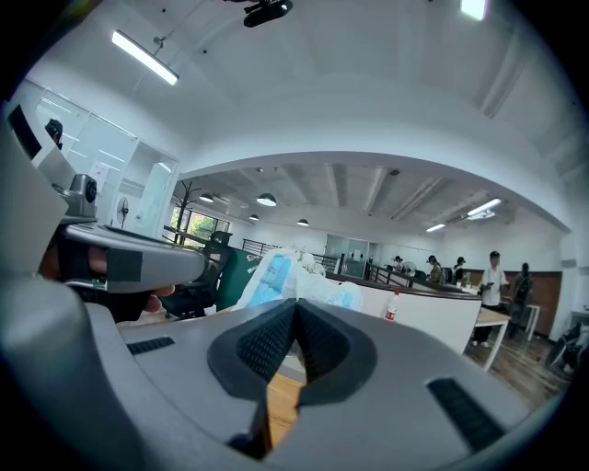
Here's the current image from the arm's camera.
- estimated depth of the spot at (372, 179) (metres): 3.82
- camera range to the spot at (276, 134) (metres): 1.57
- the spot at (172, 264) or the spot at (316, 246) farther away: spot at (316, 246)
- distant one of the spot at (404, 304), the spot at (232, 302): spot at (232, 302)
